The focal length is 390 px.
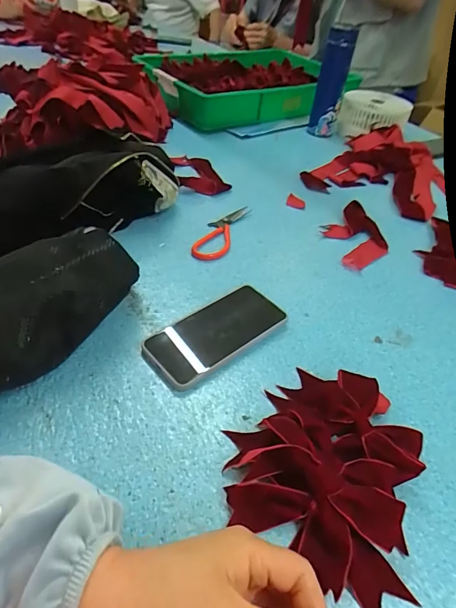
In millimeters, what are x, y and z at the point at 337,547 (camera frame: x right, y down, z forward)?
(80, 179, 285)

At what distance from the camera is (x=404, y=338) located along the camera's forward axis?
0.47 metres

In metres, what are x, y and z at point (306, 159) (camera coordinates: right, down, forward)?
(0.167, -0.307, 0.825)

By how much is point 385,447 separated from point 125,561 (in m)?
0.23

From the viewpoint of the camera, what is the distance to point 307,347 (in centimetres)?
45.0

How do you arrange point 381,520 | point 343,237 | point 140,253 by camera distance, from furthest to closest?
point 343,237 → point 140,253 → point 381,520

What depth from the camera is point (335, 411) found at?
0.37 metres

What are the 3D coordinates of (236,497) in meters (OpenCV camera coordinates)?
(0.007, 0.157, 0.314)

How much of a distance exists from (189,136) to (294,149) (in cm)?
23.4

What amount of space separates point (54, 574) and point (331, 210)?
0.62 metres

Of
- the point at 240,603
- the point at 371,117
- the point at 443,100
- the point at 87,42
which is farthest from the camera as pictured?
the point at 443,100

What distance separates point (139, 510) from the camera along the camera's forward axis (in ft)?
1.02

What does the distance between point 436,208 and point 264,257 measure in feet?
1.19

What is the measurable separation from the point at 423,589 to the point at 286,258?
1.324 ft

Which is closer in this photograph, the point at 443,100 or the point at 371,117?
the point at 371,117

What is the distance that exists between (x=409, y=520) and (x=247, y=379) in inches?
7.29

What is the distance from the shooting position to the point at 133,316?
464mm

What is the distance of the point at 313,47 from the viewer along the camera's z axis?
130.1 cm

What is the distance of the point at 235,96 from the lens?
2.835 ft

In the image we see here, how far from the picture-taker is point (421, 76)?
3.707ft

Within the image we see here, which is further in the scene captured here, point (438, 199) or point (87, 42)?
point (87, 42)

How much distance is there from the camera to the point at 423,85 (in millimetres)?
2350

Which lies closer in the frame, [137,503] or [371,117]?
[137,503]
